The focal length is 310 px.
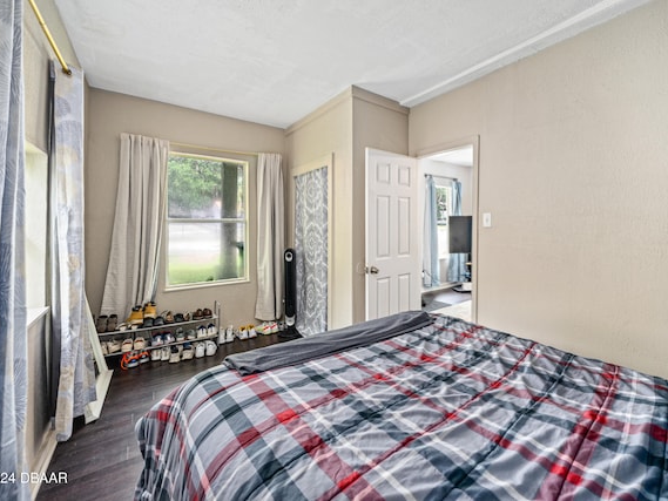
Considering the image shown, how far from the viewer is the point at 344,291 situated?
3.08 metres

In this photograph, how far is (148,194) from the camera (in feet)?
10.6

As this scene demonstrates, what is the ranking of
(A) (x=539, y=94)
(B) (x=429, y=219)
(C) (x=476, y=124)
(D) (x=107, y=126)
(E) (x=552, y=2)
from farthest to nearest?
1. (B) (x=429, y=219)
2. (D) (x=107, y=126)
3. (C) (x=476, y=124)
4. (A) (x=539, y=94)
5. (E) (x=552, y=2)

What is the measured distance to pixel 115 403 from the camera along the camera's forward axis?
2.41 metres

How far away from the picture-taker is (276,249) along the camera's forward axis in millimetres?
3925

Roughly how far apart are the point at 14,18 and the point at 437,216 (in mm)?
5760

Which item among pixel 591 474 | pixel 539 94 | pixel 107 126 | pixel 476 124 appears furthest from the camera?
pixel 107 126

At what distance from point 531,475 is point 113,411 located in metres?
2.63

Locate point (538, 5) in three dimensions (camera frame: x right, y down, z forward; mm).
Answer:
(1192, -1425, 1772)

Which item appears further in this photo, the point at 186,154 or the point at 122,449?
the point at 186,154

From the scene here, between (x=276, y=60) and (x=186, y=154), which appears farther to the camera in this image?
(x=186, y=154)

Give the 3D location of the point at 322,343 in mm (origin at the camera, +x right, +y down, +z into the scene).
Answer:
(-53, 465, 1577)

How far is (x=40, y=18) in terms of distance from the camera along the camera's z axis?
155 centimetres

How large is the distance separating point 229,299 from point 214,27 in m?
2.69

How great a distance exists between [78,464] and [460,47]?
11.5ft

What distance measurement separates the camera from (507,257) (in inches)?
93.9

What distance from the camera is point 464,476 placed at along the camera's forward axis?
2.47ft

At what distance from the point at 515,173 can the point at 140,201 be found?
3.37 m

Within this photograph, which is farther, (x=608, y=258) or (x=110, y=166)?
(x=110, y=166)

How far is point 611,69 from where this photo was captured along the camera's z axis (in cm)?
183

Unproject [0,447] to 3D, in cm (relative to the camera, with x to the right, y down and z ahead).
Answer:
(-101, 60, 101)

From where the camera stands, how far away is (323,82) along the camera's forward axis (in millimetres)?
2774

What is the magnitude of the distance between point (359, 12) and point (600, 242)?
80.7 inches
